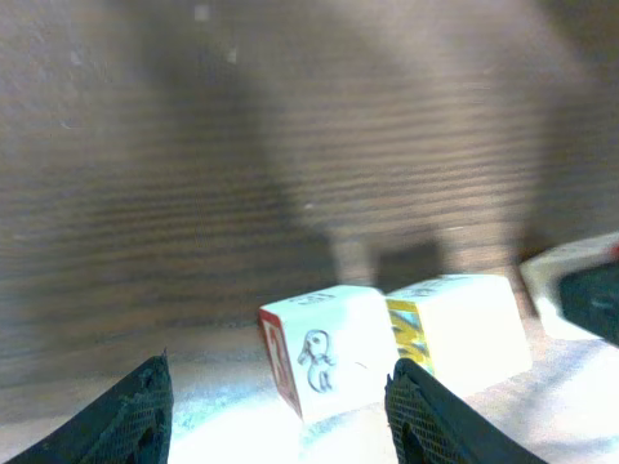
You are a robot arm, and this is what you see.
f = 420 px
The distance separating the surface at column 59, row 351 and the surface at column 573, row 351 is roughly 19.5cm.
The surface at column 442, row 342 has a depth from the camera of 12.6cm.
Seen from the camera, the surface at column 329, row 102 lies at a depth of 15.5cm.
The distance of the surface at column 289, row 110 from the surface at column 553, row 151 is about 11.9cm.
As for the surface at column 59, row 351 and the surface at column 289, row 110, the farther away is the surface at column 289, row 110.
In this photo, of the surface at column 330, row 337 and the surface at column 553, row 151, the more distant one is the surface at column 553, row 151.
